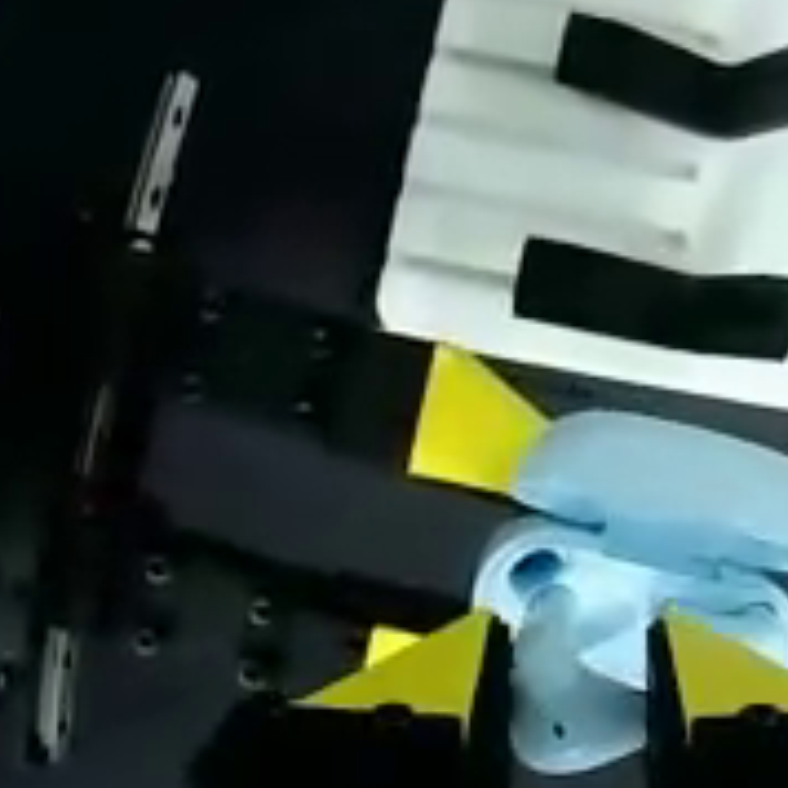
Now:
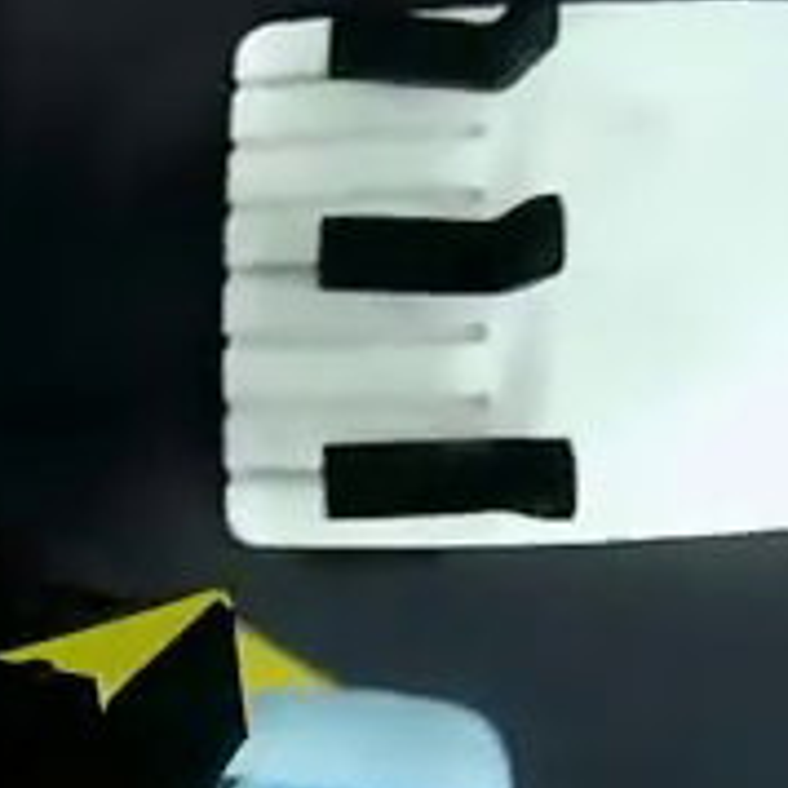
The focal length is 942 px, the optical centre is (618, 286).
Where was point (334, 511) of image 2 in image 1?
[519, 308]
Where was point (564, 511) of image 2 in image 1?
[774, 351]
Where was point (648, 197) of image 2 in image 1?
out of view
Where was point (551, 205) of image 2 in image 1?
out of view
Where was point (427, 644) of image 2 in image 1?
hidden
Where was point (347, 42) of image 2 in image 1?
out of view
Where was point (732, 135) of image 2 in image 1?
out of view
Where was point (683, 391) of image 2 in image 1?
out of view
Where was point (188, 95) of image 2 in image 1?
out of view
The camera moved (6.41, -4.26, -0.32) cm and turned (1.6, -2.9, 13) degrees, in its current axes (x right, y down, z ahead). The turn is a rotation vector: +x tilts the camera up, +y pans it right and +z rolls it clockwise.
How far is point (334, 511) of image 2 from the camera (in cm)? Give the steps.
In image 1: (519, 308)
Lens distortion: too large to triangulate
Depth ≈ 23.3 cm
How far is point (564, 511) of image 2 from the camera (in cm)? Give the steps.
In image 1: (774, 351)
Lens distortion: small
Without the rotation = (774, 351) rotated by (-1.6, 2.9, -13) degrees = (837, 335)
Parallax in x = 837 − 564 = 273 px
Pixels from centre = 837 − 618 = 219 px
Depth = (focal length × move right − pixels from centre × move ahead) / parallax = (942 × 6.41 − 219 × (-0.32)) / 273 = (6038.22 − (-70.08)) / 273 = 6108.3 / 273 = 22.4 cm
